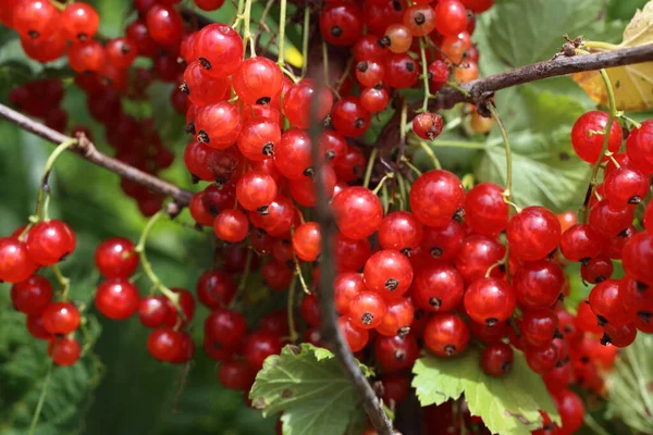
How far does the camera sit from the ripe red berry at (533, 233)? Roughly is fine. 19 cm.
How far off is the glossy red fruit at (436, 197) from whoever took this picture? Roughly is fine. 19 cm.
